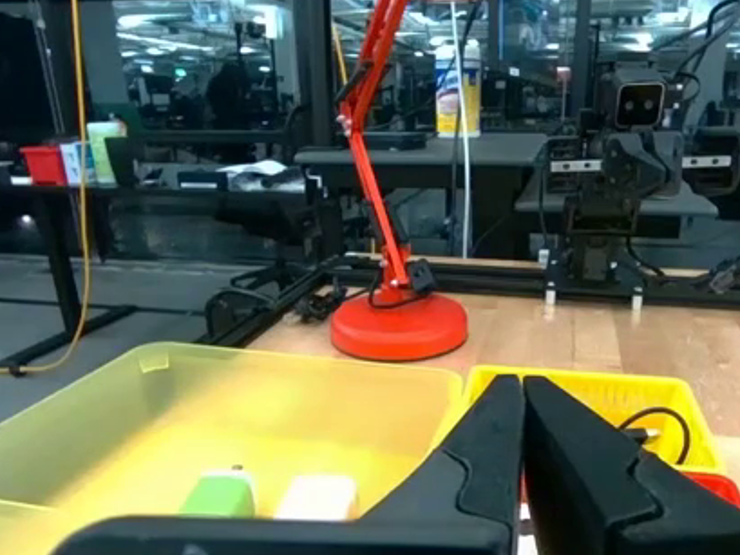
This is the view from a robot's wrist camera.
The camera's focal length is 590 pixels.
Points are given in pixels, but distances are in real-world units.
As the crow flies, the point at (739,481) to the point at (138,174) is 241.7 cm.
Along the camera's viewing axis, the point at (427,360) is 57.6 cm out.
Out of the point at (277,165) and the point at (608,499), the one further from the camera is the point at (277,165).
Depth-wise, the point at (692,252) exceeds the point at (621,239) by 25.9 cm.
